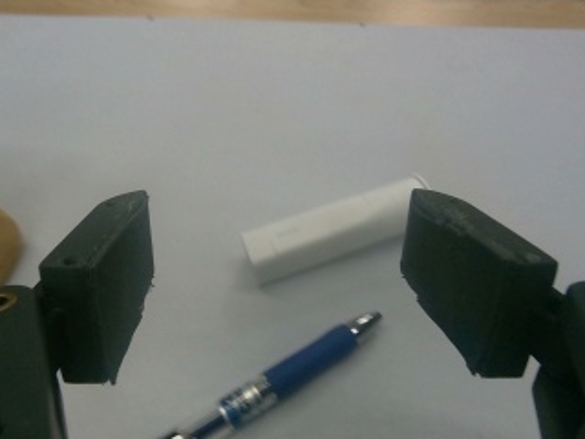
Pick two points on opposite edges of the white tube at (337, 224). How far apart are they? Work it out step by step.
Actual span ≈ 2.3 cm
Endpoints: (331, 204), (347, 253)
Apparent span = √((347 − 331)² + (253 − 204)²) = 52 px
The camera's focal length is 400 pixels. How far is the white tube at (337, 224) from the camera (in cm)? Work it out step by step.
Depth = focal length × actual span / apparent span = 400 × 2.3 / 52 = 17.7 cm
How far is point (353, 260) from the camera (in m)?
0.188
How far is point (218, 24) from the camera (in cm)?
36.2
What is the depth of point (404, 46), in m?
0.303
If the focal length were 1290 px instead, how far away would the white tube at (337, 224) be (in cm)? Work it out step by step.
Depth = focal length × actual span / apparent span = 1290 × 2.3 / 52 = 57.1 cm
